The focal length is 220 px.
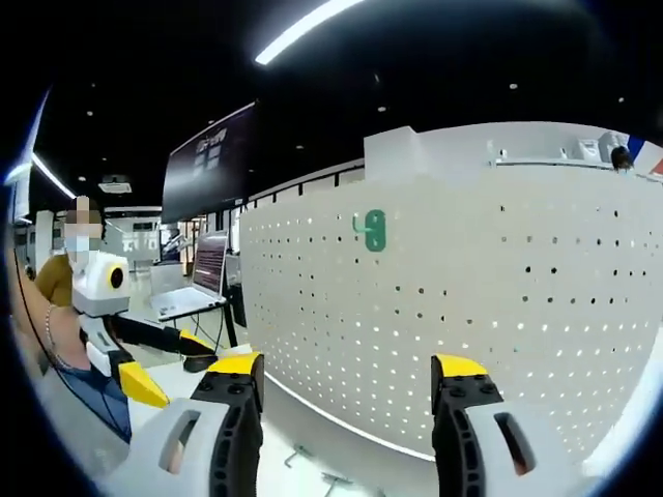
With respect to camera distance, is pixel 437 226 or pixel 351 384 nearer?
pixel 437 226

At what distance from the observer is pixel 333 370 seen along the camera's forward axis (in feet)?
0.952

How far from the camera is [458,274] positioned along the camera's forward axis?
180mm

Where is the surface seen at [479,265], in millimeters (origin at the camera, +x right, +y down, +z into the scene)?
(119, 10, 168)

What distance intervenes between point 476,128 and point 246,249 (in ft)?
9.498

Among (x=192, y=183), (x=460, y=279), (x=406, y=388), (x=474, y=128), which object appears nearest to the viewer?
(x=460, y=279)

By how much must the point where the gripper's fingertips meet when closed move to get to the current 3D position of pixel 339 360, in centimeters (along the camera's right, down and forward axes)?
(-1.8, 9.3, 15.2)

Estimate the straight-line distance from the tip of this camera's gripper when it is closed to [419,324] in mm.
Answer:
104

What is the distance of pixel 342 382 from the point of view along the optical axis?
0.920 feet

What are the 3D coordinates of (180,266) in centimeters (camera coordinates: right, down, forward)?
(-308.3, 23.2, 329.8)

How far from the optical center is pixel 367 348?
250 mm

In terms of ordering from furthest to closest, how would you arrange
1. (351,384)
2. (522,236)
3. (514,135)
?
(514,135) > (351,384) > (522,236)

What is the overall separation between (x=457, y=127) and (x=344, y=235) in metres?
2.888

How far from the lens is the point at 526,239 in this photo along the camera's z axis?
0.451ft

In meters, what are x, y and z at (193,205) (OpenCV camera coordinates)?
(-0.551, -0.178, 0.648)

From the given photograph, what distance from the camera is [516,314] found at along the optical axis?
14.5 cm

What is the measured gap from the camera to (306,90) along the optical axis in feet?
6.962

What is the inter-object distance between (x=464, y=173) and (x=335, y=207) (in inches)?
6.15

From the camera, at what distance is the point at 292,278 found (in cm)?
32.9

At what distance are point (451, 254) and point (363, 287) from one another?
0.106 meters

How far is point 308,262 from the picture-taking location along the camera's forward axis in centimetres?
30.4

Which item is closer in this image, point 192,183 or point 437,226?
point 437,226

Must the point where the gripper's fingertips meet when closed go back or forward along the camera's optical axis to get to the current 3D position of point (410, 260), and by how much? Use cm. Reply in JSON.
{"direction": "forward", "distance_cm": 8.2}

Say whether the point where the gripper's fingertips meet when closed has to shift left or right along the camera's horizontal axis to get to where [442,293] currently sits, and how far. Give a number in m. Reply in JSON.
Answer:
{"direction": "right", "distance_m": 0.082}

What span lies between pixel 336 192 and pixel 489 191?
6.92 inches

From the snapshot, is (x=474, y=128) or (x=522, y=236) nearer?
(x=522, y=236)

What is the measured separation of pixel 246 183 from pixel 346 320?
490mm
